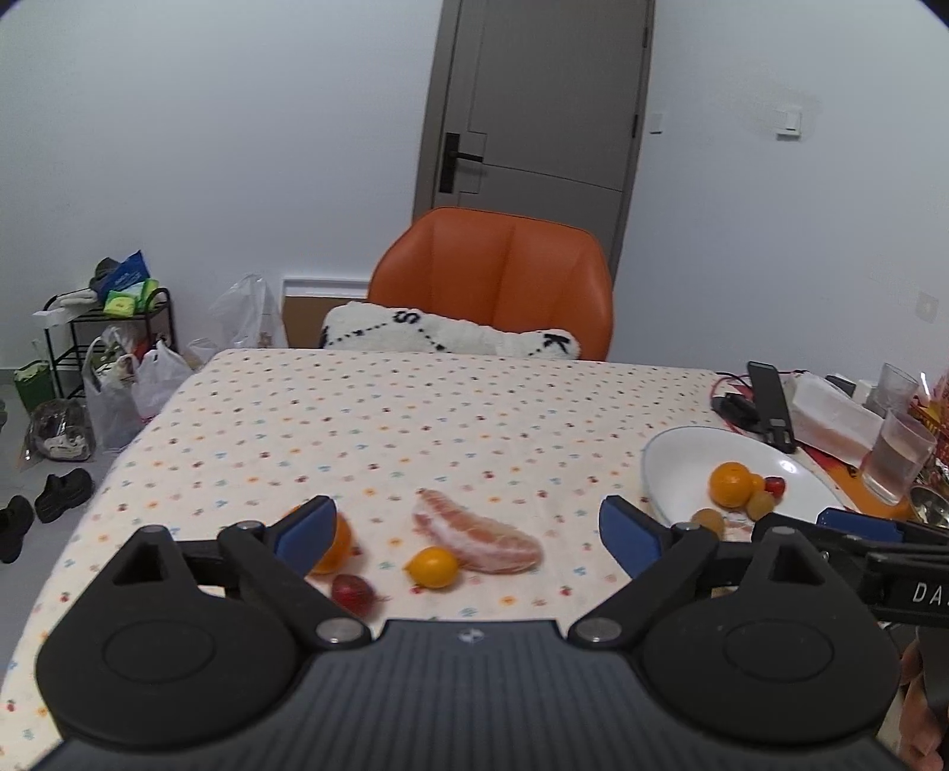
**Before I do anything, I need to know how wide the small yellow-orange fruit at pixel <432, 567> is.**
My estimate is 2.5 cm.

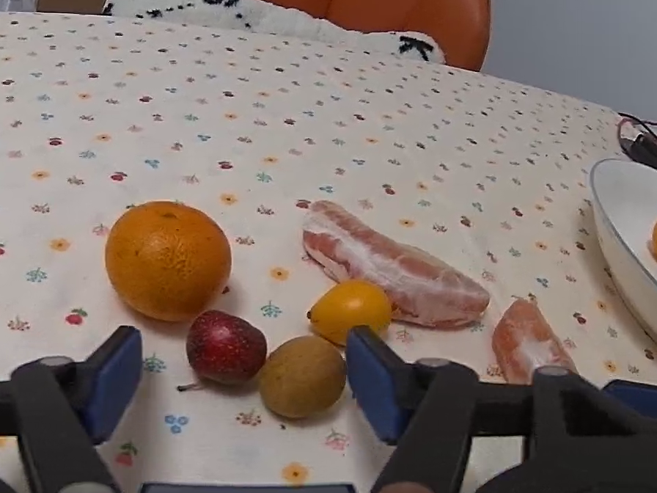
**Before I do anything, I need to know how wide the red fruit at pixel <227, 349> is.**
My estimate is 2.5 cm.

